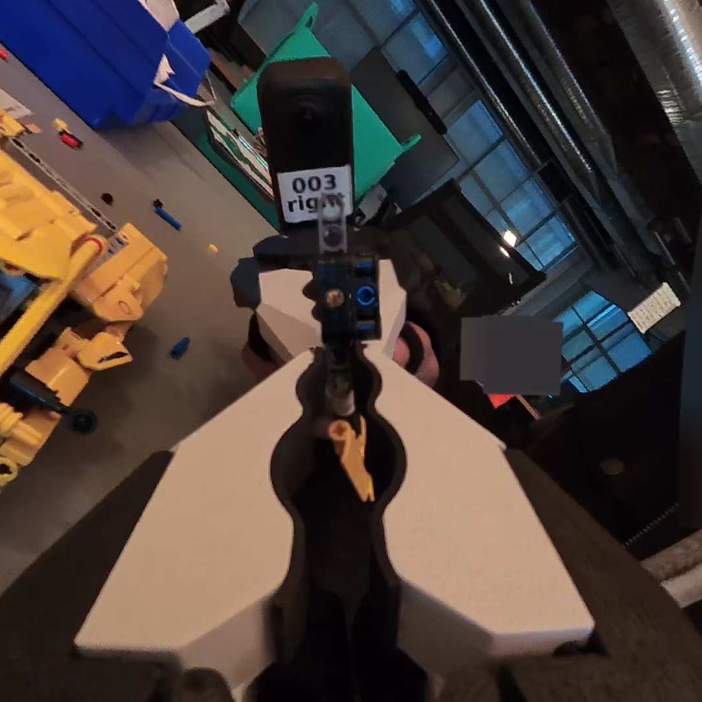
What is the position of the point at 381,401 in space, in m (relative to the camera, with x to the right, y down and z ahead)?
(0.006, 0.011, 0.108)

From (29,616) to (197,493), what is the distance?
2.8 centimetres

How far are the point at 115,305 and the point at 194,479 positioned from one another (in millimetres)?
137

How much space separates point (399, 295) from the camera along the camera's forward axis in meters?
0.220

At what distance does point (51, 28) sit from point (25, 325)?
0.406 meters

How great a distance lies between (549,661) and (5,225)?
0.162 meters

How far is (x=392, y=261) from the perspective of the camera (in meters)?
0.259

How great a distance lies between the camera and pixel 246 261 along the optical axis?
278 mm

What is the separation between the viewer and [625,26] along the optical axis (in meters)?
3.497

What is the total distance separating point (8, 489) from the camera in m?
0.166

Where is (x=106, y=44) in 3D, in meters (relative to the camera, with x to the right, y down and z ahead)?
(-0.192, -0.237, 0.435)

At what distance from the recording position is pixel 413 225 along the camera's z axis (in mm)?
1497

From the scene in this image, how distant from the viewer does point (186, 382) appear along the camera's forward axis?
299 millimetres

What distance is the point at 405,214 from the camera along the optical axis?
1509 mm

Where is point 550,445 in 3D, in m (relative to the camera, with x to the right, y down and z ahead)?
(0.156, 0.077, 0.409)

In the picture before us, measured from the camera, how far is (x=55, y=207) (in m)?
0.174
